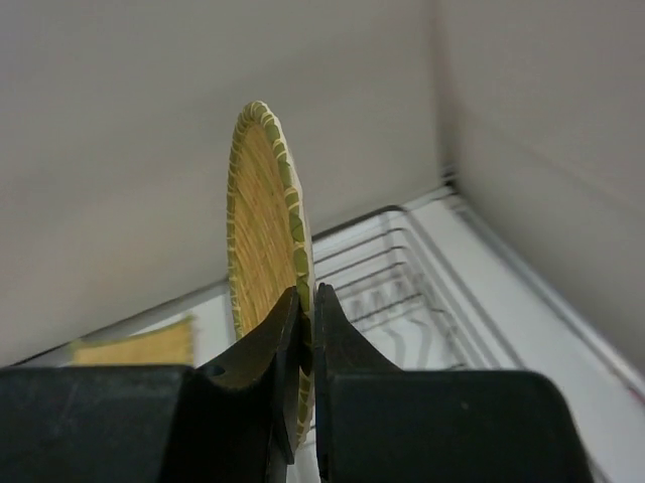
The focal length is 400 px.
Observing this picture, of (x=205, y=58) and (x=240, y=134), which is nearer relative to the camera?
(x=240, y=134)

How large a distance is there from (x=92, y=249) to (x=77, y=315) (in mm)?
141

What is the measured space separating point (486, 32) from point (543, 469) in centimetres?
52.5

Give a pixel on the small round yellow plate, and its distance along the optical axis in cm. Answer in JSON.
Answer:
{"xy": [257, 221], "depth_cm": 21.5}

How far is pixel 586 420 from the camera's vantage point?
398 millimetres

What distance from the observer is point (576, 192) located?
436 millimetres

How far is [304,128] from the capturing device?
1.849 ft

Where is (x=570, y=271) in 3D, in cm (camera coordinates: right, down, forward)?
(30.3, 3.3, 48.5)

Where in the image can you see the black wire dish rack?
[403,272]

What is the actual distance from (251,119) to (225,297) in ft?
1.594

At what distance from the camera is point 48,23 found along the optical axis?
408 millimetres

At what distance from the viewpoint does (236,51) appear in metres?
0.477

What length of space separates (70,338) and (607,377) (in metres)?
0.772

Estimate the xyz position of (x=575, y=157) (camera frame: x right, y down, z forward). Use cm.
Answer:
(26.4, -9.1, 41.4)

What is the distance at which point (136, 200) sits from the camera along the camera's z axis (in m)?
0.554

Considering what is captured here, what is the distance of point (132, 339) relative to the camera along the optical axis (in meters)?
0.605

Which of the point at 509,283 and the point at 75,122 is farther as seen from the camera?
the point at 509,283

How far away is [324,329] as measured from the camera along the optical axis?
0.326ft
